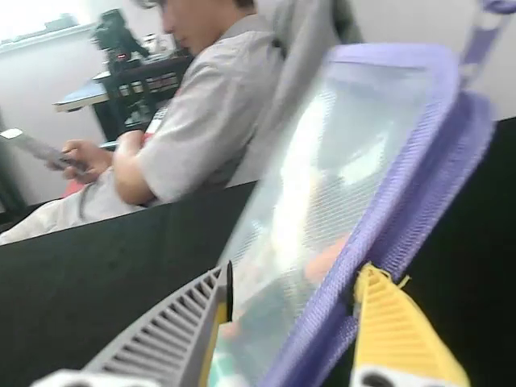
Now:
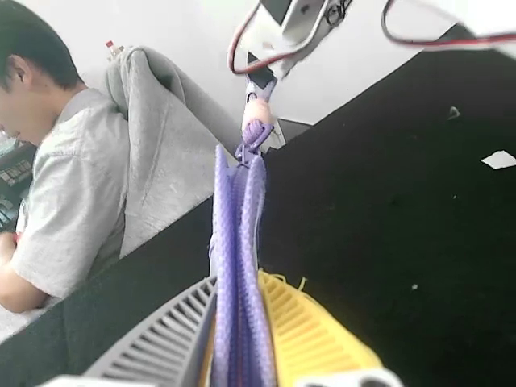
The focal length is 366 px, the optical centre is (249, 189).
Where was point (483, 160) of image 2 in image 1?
out of view
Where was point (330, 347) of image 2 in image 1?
on the gripper
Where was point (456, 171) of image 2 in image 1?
out of view
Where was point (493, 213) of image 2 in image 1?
out of view
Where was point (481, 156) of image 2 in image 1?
out of view
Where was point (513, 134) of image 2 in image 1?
out of view
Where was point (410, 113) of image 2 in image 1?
out of view
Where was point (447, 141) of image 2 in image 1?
out of view
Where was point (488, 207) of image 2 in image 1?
out of view
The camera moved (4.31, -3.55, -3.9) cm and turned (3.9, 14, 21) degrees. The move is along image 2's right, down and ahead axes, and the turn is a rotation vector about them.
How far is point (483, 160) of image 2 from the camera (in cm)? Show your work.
Same point in image 1: out of view, so can't triangulate
Depth by eye ≈ 37.1 cm
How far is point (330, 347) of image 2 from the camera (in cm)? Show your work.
Same point in image 1: it moves with the camera, so can't triangulate
Depth by eye ≈ 8.8 cm
